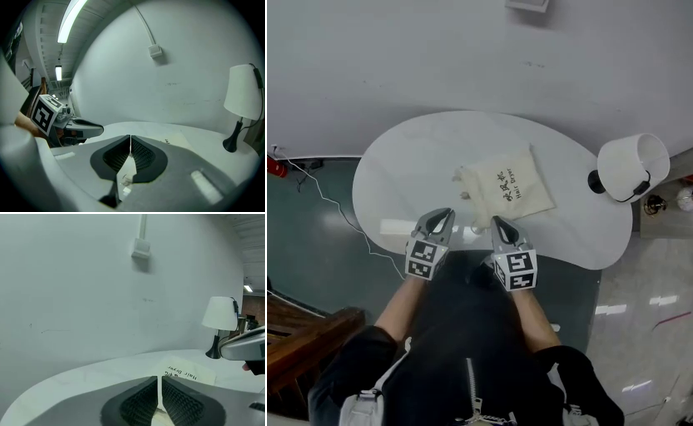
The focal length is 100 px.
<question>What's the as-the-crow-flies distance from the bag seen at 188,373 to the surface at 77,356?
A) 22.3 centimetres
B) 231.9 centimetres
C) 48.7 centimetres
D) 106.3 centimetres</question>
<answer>C</answer>
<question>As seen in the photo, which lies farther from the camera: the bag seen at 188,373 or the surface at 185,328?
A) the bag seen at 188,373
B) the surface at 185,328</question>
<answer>B</answer>
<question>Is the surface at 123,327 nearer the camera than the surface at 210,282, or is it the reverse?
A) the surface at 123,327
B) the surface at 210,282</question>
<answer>A</answer>
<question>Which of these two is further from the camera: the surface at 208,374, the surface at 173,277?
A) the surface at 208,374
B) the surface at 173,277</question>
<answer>B</answer>
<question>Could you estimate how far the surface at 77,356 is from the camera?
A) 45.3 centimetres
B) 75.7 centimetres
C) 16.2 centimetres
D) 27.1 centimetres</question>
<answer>A</answer>
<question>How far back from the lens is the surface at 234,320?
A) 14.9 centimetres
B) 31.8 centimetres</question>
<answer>B</answer>
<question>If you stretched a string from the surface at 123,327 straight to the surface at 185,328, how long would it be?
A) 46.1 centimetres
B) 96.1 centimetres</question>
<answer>A</answer>
